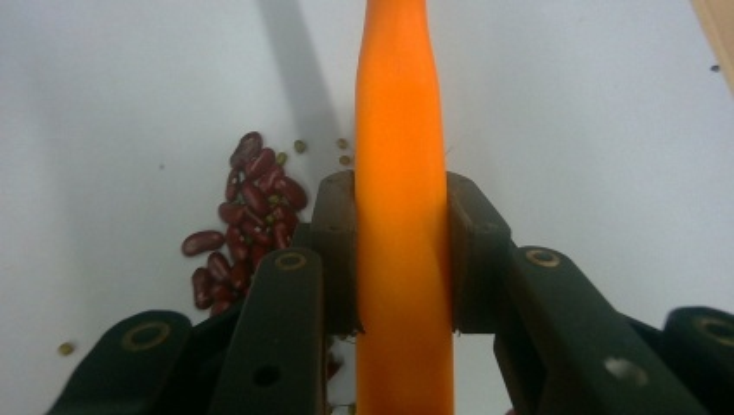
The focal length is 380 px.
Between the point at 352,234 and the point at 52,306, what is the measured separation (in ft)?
0.422

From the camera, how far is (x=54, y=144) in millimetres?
142

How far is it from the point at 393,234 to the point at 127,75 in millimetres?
136

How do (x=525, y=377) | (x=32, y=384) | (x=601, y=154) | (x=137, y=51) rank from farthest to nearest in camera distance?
1. (x=601, y=154)
2. (x=137, y=51)
3. (x=32, y=384)
4. (x=525, y=377)

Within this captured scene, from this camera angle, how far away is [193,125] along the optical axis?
15.2cm

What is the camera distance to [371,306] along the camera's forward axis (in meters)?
0.083

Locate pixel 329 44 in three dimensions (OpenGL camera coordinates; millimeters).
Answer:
(-16, 73, -169)

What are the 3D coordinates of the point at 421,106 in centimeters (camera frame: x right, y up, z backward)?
(1.2, 2.2, -8.0)

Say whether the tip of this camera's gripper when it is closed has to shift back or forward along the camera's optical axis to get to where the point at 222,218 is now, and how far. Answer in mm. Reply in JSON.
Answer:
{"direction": "forward", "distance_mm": 36}

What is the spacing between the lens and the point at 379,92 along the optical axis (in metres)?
0.080

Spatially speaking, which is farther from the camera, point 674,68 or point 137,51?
point 674,68

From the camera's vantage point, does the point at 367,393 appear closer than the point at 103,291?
Yes

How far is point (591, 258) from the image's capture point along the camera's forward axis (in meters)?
0.179

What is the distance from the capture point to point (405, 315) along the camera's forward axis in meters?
0.082

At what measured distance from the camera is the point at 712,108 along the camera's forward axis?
20.6cm

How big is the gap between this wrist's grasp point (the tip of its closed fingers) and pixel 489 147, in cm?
8.8

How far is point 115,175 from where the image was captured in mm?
144

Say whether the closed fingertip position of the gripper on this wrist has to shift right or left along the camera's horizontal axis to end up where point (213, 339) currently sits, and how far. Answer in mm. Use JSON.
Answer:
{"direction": "left", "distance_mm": 36}

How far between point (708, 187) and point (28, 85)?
1.044 feet

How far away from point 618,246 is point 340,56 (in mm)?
161

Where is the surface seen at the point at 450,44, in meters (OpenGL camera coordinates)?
(0.041, 0.079, -0.180)

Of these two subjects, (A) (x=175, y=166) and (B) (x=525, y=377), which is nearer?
(B) (x=525, y=377)

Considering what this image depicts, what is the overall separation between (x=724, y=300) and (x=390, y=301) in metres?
0.210

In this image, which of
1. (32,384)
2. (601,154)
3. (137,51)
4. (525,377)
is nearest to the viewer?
(525,377)

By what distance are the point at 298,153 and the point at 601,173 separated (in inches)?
5.85

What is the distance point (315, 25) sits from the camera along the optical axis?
6.63 inches

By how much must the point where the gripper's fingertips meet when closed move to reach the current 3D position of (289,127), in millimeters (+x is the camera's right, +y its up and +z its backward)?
(-41, 41, -47)
